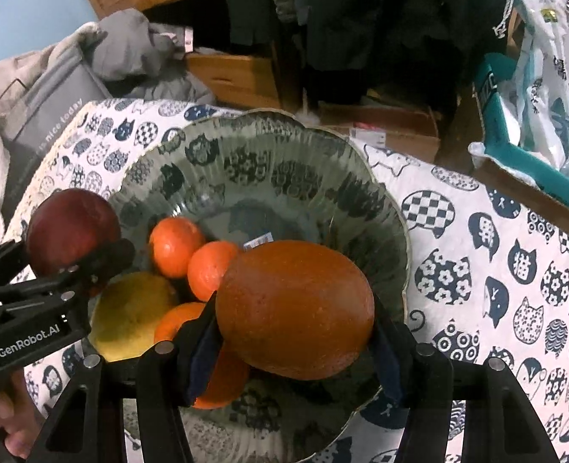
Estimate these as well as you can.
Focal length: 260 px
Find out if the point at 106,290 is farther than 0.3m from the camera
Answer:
no
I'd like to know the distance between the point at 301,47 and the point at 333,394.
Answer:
It's about 0.516m.
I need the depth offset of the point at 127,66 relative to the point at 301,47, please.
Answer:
Depth difference is 0.071m.
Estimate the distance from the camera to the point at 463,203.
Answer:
It's about 0.159m away.
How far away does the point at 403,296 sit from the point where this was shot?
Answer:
It's about 0.109m away.
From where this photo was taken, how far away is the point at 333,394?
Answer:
I'd estimate 0.135m.
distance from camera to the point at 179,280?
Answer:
About 0.179m.
